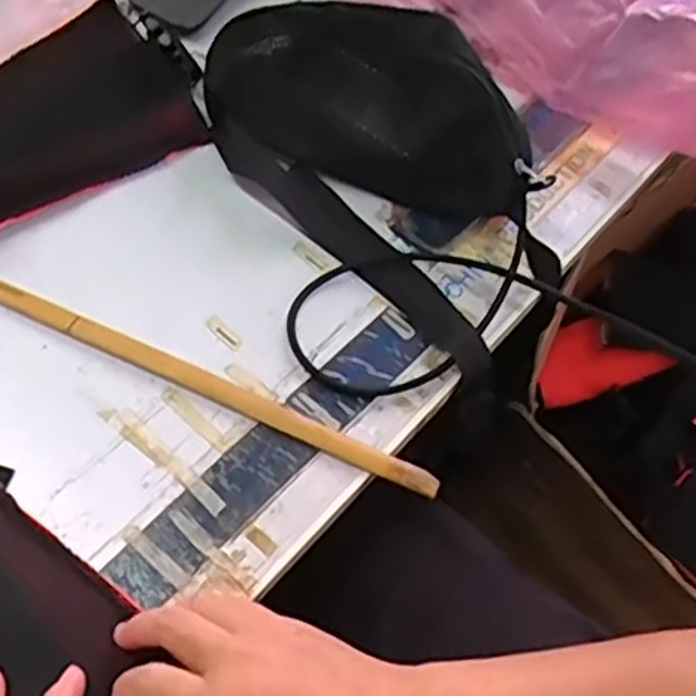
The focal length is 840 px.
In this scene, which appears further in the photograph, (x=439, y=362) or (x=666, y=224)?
(x=666, y=224)

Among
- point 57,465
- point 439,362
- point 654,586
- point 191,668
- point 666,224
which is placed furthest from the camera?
point 666,224

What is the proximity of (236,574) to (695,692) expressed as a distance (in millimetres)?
235

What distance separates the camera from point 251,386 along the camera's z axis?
0.522m

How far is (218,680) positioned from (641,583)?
43.7 cm

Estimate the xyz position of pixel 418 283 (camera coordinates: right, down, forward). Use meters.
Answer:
(0.047, -0.043, 0.554)

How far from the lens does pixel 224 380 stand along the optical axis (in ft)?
1.683

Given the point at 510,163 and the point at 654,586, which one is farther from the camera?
the point at 654,586

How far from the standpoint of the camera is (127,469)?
487 millimetres

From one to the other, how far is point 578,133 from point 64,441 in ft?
1.425

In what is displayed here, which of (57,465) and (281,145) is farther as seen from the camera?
(281,145)

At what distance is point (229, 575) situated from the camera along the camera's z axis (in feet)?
1.504

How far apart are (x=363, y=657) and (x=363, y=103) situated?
14.51 inches

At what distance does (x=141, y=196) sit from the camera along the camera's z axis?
57.4 centimetres

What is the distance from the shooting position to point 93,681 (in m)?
0.409

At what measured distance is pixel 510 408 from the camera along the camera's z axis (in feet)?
2.312

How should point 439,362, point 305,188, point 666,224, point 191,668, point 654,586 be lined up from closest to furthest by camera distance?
point 191,668, point 439,362, point 305,188, point 654,586, point 666,224

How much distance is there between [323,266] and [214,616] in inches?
10.17

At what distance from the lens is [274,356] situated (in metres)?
0.532

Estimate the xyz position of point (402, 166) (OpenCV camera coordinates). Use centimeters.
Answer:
(3.7, -12.3, 57.0)

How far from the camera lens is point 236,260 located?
1.841 feet

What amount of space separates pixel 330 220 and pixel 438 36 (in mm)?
140

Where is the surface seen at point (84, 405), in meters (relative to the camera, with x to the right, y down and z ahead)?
(-0.160, 0.035, 0.505)
